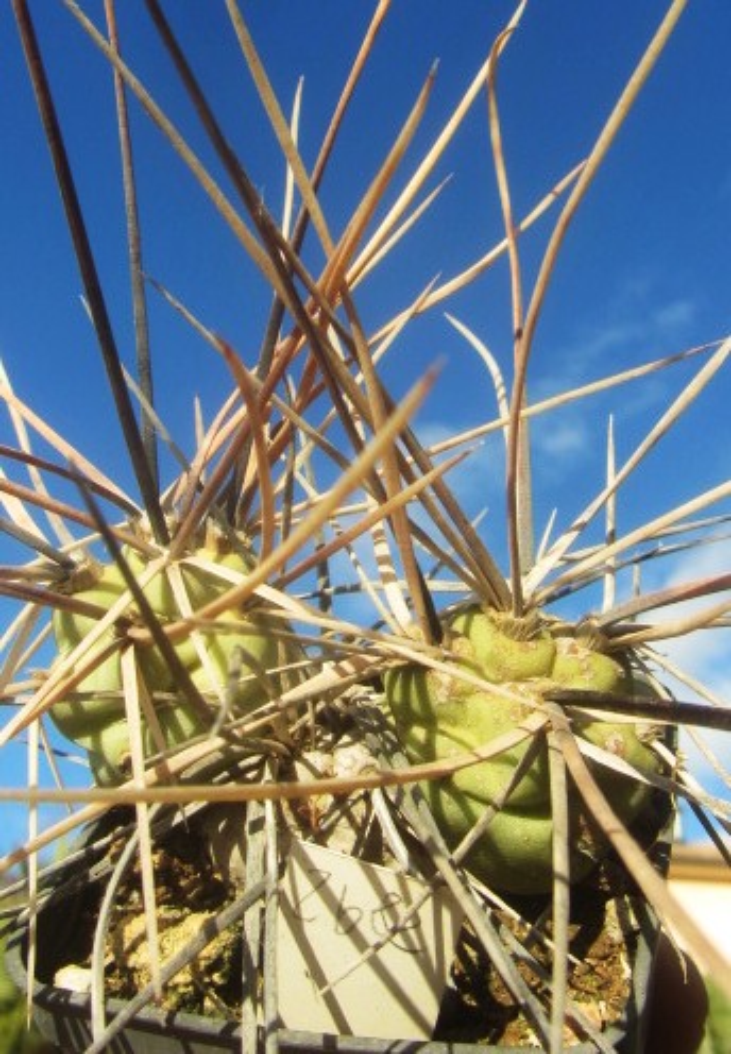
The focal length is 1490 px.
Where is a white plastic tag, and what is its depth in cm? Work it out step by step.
Position in the image: (345, 940)
Edge pixels: (292, 846), (428, 1035)
Span in the image = √((428 − 292)² + (1035 − 846)²) = 233 px
Physical span ≈ 2.4 cm
Depth = focal length × physical span / span in the image = 1490 × 2.4 / 233 = 15.3 cm
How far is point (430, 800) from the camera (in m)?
0.16
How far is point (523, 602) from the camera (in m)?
0.16
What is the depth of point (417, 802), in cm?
15.6
